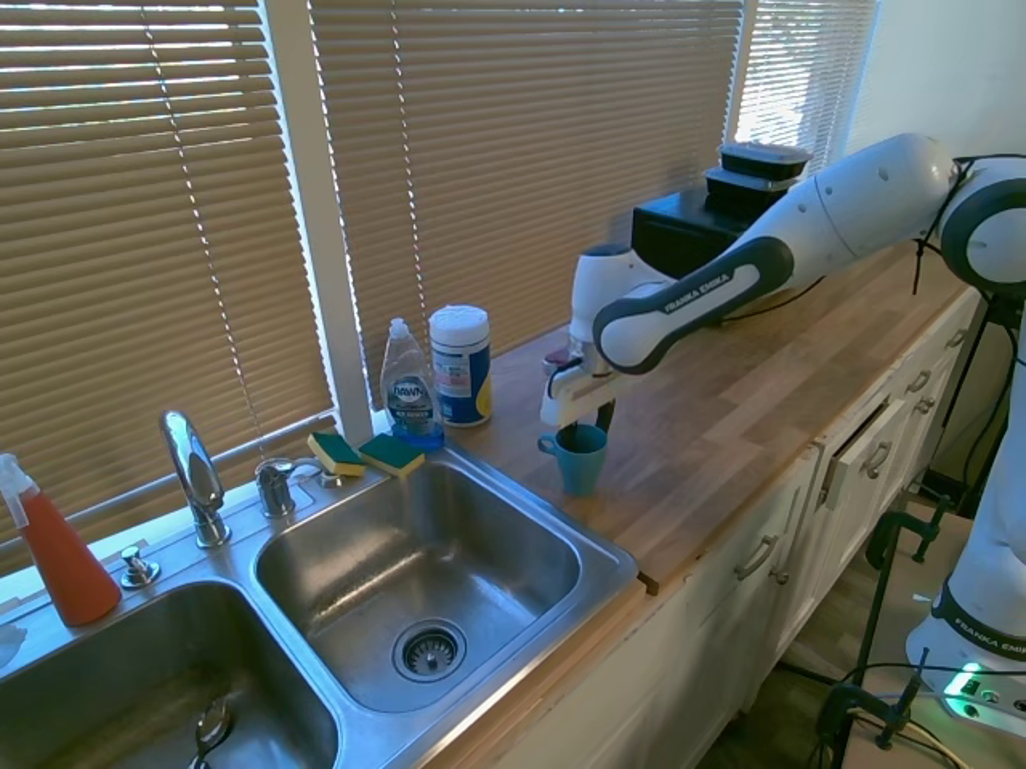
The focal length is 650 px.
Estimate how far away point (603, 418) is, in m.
1.062
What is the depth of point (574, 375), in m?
0.944
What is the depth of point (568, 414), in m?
0.956
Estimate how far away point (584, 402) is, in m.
0.976
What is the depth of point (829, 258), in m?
0.708
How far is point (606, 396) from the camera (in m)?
1.016
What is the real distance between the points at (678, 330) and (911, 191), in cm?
26.9
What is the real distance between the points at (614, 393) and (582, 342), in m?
0.134
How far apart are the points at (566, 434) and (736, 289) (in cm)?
37.6
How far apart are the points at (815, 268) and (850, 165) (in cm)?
11.0
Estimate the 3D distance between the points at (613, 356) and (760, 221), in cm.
23.0
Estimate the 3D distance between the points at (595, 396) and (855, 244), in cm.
42.1
